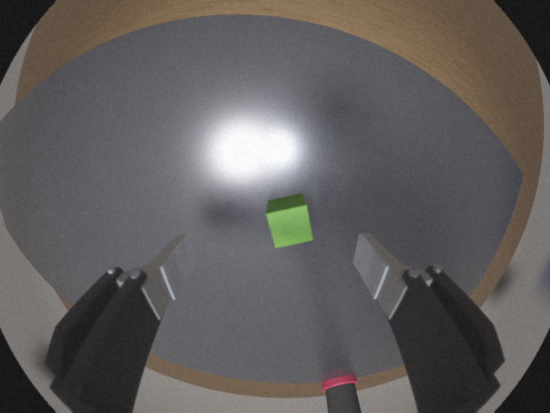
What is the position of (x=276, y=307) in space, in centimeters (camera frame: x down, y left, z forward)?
(10.8, -0.2, 18.0)

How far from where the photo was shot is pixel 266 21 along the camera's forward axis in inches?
3.48

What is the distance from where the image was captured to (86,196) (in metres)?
0.137

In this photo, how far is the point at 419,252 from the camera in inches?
6.17

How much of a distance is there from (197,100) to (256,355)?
1.087ft

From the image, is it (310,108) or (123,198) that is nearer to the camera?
(310,108)

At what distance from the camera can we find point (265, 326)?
19.4cm

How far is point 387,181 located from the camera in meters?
0.131

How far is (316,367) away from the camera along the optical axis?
0.826 ft

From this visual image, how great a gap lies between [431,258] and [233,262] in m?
0.223

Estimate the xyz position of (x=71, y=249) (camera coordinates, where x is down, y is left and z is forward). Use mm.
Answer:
(72, 338, 170)

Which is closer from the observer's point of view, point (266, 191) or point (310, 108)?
point (310, 108)

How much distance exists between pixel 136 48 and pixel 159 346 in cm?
45.6

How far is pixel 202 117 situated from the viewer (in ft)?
0.381

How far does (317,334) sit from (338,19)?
3.982 feet

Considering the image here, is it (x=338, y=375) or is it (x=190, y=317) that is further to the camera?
(x=338, y=375)

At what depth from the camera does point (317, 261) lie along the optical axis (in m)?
0.157
